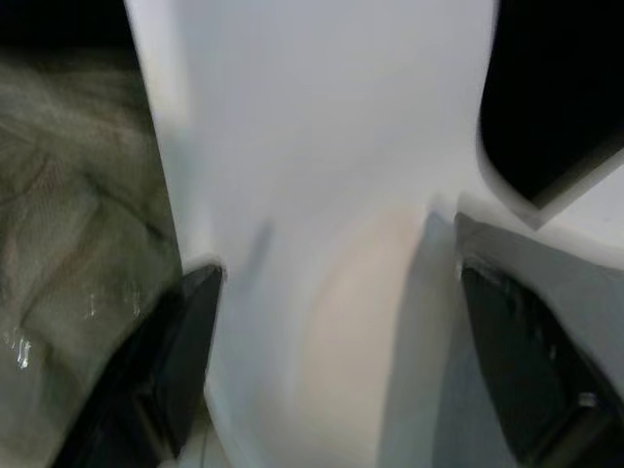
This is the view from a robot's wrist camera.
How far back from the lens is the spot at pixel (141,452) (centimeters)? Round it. about 7 centimeters
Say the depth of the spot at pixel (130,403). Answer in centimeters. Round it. about 7 centimeters
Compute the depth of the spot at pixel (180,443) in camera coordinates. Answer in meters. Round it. about 0.08 meters
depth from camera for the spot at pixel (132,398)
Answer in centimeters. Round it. about 7 centimeters
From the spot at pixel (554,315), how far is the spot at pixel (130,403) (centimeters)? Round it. about 8 centimeters
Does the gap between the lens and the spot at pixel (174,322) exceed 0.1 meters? no
